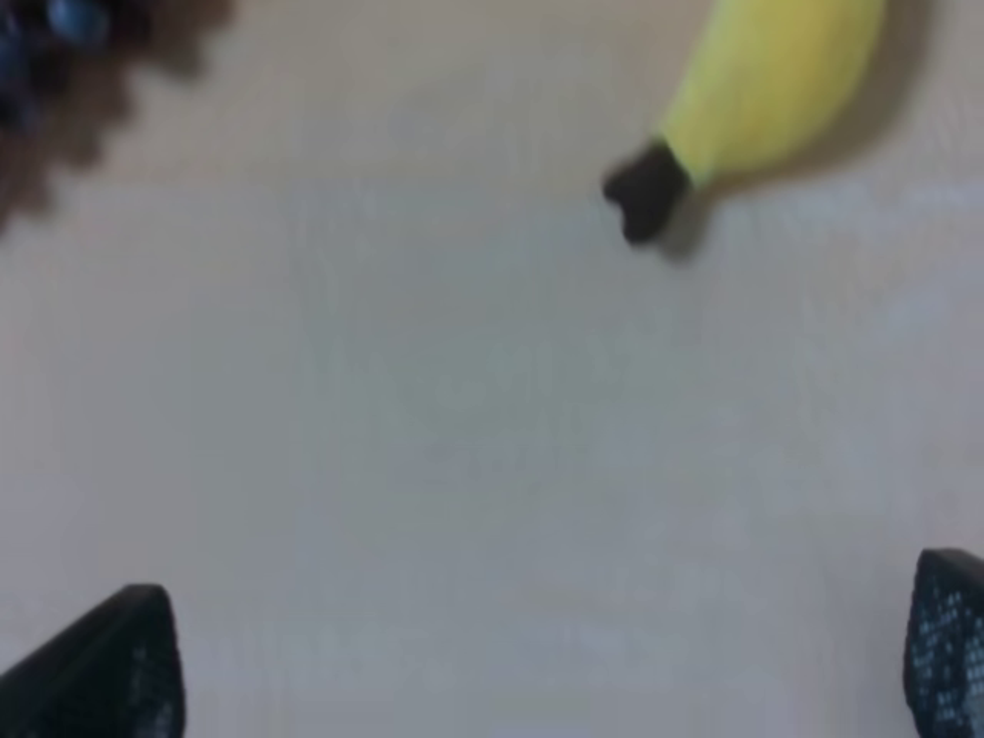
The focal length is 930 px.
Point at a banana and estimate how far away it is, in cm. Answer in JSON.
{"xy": [777, 65], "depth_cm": 26.5}
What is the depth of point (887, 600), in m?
0.294
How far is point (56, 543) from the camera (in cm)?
33.2
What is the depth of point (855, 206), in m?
0.300
